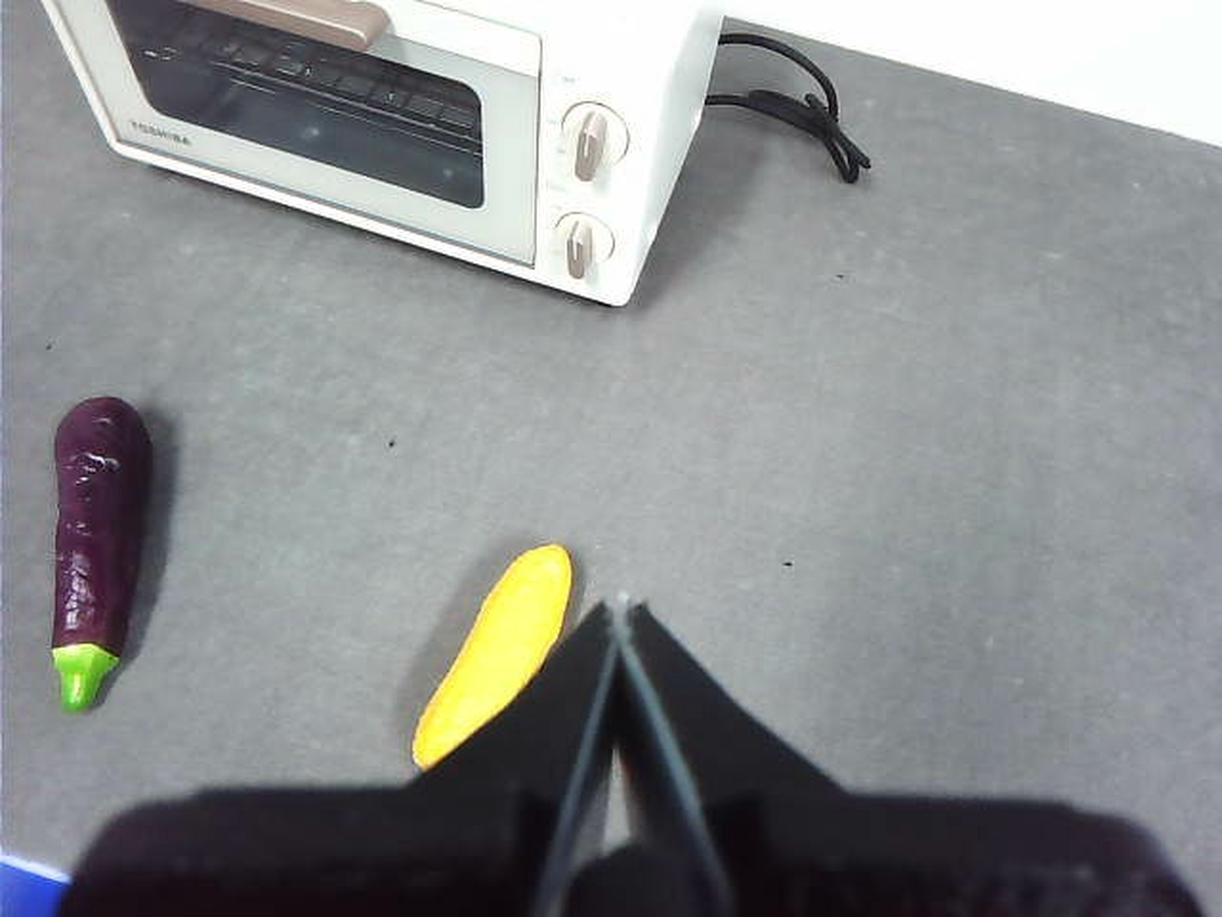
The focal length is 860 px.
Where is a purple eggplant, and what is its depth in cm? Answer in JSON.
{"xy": [104, 449], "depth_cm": 44.6}
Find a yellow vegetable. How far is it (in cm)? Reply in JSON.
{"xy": [510, 639], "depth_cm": 42.2}
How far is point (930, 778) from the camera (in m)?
0.458
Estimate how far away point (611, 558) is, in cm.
49.8
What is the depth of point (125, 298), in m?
0.542
